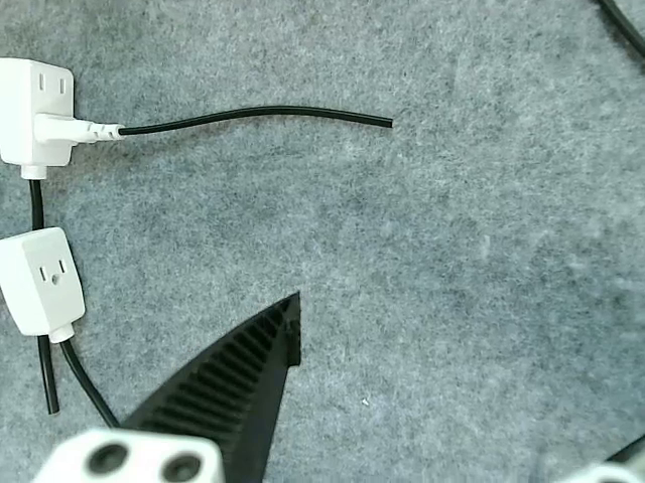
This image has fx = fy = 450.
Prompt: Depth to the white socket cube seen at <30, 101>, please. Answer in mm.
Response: 204

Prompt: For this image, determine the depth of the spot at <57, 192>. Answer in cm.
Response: 24

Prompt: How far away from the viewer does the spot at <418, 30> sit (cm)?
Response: 19

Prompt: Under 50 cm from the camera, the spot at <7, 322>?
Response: yes

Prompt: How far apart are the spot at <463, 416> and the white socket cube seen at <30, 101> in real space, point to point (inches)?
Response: 9

